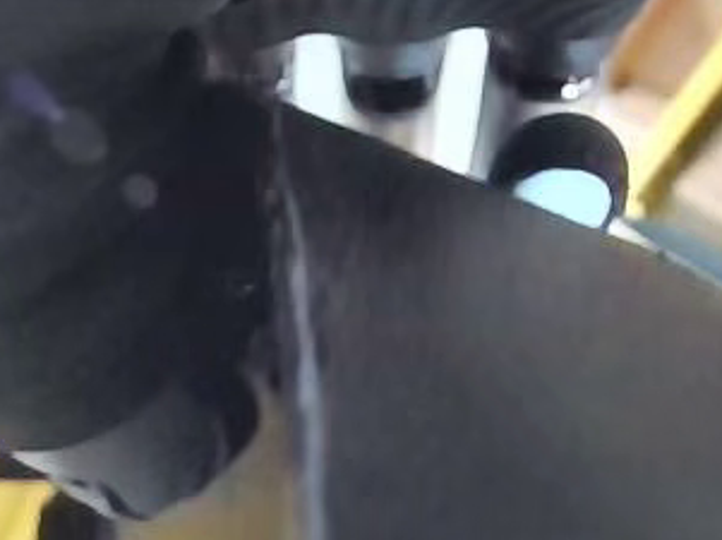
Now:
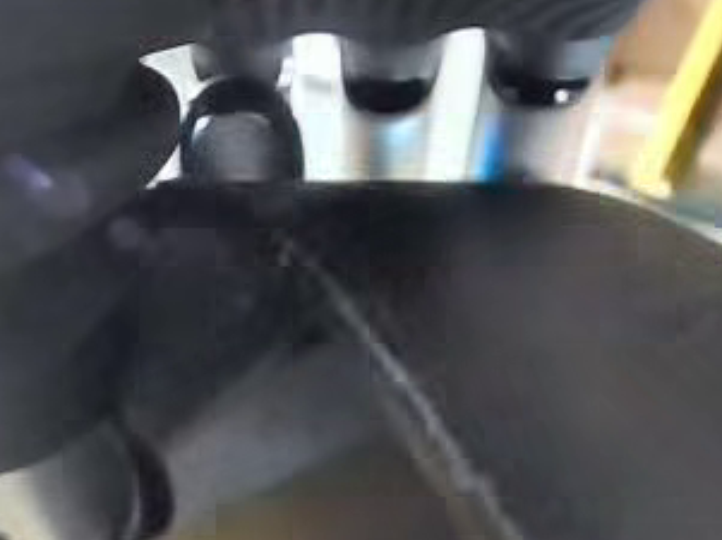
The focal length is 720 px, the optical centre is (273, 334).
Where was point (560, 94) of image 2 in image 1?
on the gripper
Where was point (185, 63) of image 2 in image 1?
out of view
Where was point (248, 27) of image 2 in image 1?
on the gripper
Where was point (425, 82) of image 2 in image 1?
on the gripper
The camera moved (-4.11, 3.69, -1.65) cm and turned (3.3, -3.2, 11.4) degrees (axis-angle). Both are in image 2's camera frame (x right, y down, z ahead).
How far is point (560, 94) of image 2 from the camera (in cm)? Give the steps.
Match in image 1: it moves with the camera, so can't triangulate
Depth ≈ 11.9 cm
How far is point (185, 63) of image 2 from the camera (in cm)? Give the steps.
Match in image 1: out of view, so can't triangulate
Depth ≈ 14.2 cm
